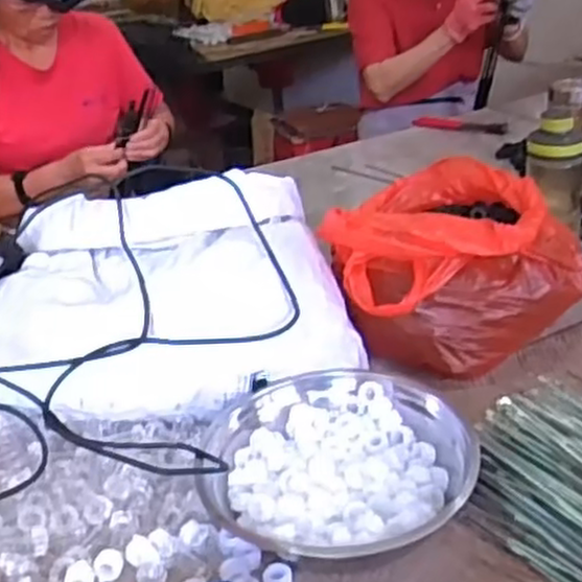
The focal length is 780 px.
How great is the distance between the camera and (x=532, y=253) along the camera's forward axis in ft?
2.79

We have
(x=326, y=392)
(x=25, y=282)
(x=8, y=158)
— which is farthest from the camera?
(x=8, y=158)

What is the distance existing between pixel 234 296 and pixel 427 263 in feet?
0.69

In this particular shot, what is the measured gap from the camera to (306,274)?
80.7 centimetres

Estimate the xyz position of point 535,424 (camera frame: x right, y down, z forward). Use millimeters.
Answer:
(210, 114, 697)

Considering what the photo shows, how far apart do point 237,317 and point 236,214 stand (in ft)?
0.46

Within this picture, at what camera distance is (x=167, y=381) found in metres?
0.74

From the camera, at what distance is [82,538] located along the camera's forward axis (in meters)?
0.65

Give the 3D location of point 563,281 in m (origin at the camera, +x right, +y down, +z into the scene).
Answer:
(0.296, -0.011, 0.868)

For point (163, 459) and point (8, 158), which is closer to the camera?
point (163, 459)

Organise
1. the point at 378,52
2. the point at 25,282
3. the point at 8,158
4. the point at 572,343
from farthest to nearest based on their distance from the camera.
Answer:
1. the point at 378,52
2. the point at 8,158
3. the point at 572,343
4. the point at 25,282

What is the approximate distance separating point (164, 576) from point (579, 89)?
92.2cm

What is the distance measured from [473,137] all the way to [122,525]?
3.828ft

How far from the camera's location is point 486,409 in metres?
0.72

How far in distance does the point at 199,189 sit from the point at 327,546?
16.13 inches

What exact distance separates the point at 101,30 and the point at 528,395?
132.4cm

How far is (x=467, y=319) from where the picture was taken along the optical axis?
2.681 feet

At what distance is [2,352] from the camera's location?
2.550ft

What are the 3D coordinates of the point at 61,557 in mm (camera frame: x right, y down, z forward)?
(-181, 209, 628)

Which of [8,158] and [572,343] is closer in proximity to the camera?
[572,343]

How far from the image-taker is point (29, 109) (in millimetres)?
1564

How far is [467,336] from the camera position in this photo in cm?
82.3
